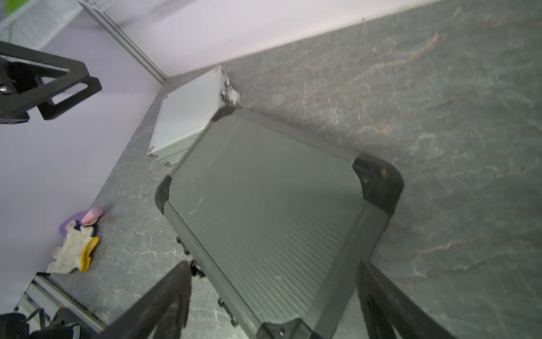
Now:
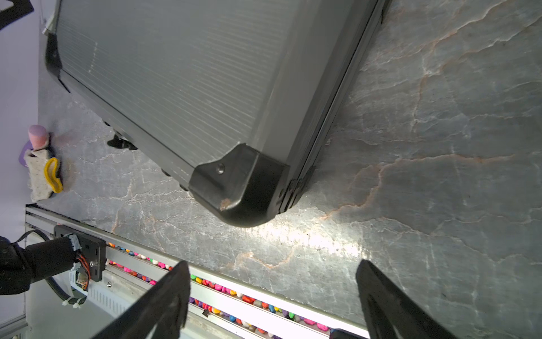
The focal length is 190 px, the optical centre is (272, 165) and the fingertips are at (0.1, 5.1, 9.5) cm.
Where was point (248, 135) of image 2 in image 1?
[304, 314]
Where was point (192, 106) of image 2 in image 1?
[266, 274]
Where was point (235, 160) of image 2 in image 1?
[293, 330]
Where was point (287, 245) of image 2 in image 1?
out of view
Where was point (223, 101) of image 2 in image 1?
[289, 281]
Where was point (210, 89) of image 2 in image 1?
[281, 269]
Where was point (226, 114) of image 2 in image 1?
[290, 292]
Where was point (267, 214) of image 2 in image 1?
out of view
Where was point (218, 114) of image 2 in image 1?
[284, 289]
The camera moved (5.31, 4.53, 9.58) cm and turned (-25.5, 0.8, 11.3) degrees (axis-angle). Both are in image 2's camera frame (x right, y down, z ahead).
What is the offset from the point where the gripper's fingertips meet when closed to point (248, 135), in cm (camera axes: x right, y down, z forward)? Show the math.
Same point in image 1: (304, 314)
Lens distortion: small, but non-square pixels can throw off triangulation
Depth by eye ≈ 10.2 cm
Right of the camera = (x − centre x) × depth ÷ focal length = (248 − 272) × 10.2 ÷ 190 = -1.3 cm
Down from the camera = (y − centre y) × depth ÷ focal length = (135 − 165) × 10.2 ÷ 190 = -1.6 cm
From the fingertips = (right, down, depth) − fingertips = (-1.3, -1.6, 10.2) − (0.1, 5.1, 9.5) = (-1.4, -6.7, 0.7) cm
Between the fingers? no
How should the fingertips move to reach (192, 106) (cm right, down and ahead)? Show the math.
Same point in image 1: (266, 274)
Lens distortion: small
Without the rotation = (266, 274) rotated by (25.5, -0.8, -11.3) degrees = (275, 179)
Parallax in x = 275 − 192 = 83 px
Pixels from centre = 275 − 272 = 3 px
Depth = (focal length × move right − pixels from centre × move ahead) ÷ parallax = (190 × 5.31 − 3 × 9.58) ÷ 83 = (1008.9 − 28.74) ÷ 83 = 980.16 ÷ 83 = 11.8 cm
Right of the camera ≈ -5.0 cm
Down from the camera ≈ -3.4 cm
From the fingertips = (right, down, depth) − fingertips = (-5.0, -3.4, 11.8) − (0.1, 5.1, 9.5) = (-5.1, -8.5, 2.3) cm
Between the fingers? no
